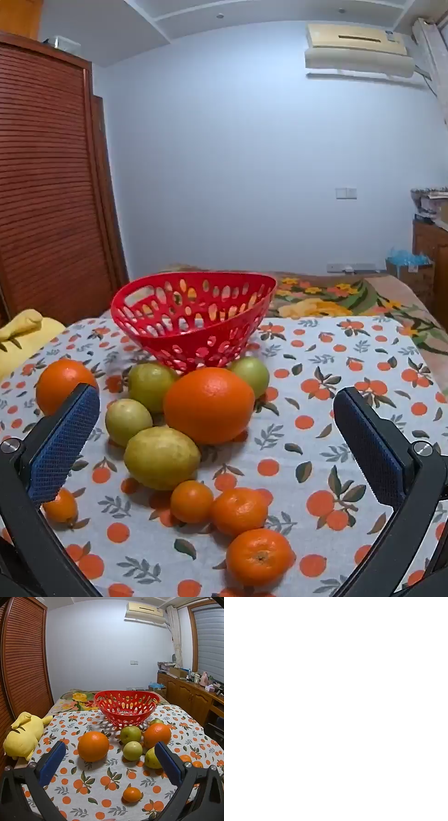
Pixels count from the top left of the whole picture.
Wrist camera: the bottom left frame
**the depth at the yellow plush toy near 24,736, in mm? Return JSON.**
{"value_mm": 442}

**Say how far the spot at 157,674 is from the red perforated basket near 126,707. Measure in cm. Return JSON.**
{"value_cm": 216.2}

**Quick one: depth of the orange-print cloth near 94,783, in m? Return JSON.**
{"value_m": 0.200}

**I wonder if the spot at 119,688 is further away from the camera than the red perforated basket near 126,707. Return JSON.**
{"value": true}

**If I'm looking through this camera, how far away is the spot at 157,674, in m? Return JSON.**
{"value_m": 2.240}

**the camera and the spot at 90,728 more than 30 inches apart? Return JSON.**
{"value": false}

